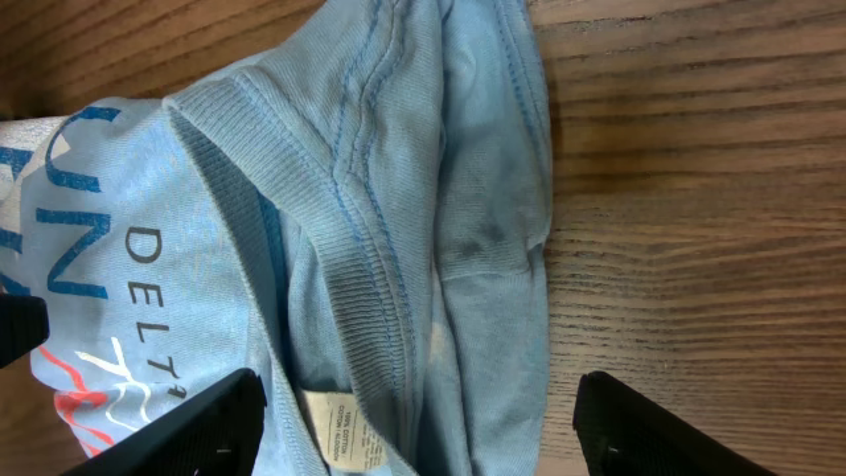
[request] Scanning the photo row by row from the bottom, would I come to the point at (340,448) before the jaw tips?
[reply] Yes.
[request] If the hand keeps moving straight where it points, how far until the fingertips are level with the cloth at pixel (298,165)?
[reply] The remaining forward travel before the fingers are even with the cloth at pixel (298,165) is 0.9 inches.
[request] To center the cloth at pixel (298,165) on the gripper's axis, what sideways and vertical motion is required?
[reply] Aligning the claw with the cloth at pixel (298,165) in the gripper's frame takes 1.1 inches left and 1.8 inches up.
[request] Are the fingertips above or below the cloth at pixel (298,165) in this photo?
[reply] The fingertips appear below the cloth at pixel (298,165) in the photo.
